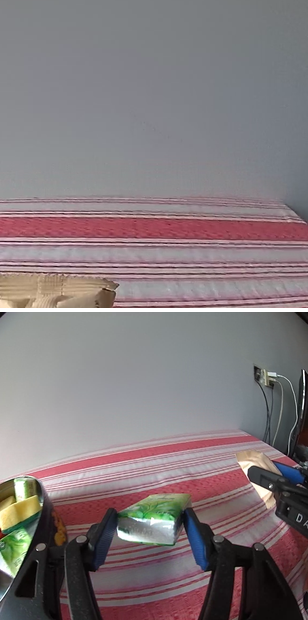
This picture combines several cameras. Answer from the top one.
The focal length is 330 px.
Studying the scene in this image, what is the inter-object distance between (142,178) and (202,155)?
0.268ft

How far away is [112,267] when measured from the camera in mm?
258

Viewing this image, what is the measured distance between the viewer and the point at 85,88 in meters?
0.375

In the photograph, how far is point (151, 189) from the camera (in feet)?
1.380

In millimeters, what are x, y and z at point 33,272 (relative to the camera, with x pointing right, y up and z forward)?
(-95, -93, 237)

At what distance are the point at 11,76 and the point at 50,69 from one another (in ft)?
0.148

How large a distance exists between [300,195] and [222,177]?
5.41 inches

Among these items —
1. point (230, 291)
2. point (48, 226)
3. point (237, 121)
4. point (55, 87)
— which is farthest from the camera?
point (237, 121)

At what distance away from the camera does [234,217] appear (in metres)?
0.386

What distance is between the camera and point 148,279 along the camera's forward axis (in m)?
0.248

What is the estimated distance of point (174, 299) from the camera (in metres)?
0.227

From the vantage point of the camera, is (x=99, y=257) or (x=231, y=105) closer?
(x=99, y=257)

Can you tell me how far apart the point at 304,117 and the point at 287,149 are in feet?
0.177

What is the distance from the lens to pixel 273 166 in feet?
1.459

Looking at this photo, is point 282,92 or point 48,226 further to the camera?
point 282,92

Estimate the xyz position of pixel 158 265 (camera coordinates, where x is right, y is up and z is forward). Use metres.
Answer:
(0.006, -0.092, 0.269)

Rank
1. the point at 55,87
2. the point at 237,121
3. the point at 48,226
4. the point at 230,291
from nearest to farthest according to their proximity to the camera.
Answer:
the point at 230,291 → the point at 48,226 → the point at 55,87 → the point at 237,121

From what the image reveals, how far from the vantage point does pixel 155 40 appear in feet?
1.235

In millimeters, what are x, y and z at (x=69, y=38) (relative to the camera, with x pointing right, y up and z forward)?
(-86, 136, 357)

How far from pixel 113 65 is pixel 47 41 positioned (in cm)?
7.9

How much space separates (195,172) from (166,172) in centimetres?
3.9

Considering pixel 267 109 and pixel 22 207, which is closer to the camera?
pixel 22 207

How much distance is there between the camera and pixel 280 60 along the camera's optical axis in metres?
0.412
